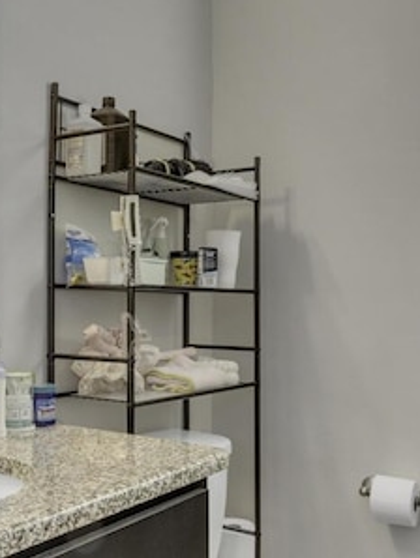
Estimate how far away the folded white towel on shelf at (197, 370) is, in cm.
185.6
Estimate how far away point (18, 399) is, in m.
1.39
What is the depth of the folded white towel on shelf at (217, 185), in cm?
196.4
